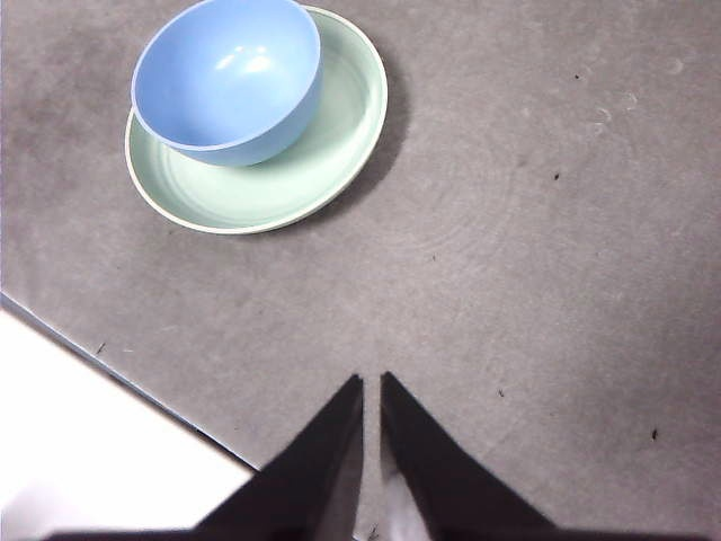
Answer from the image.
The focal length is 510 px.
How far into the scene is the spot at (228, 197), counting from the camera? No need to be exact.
15in

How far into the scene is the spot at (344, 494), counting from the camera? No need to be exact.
4in

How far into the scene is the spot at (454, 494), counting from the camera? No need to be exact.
3in

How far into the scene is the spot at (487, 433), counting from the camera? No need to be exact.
11in

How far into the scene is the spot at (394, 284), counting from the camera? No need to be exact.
13in

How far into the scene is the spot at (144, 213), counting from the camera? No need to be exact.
15in

